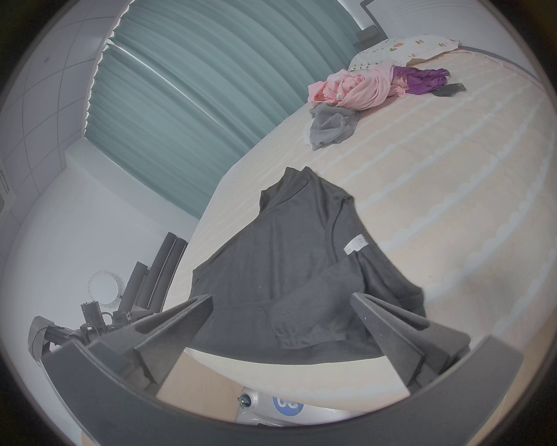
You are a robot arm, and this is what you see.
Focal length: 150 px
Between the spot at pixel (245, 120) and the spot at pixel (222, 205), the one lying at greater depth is the spot at pixel (245, 120).
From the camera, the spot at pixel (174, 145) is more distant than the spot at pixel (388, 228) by one hundred thirty-five centimetres.
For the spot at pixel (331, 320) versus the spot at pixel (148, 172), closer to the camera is the spot at pixel (331, 320).
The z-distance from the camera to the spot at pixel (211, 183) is one hundred ninety-seven centimetres.
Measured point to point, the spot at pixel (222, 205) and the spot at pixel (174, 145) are one hundred fifty centimetres apart.
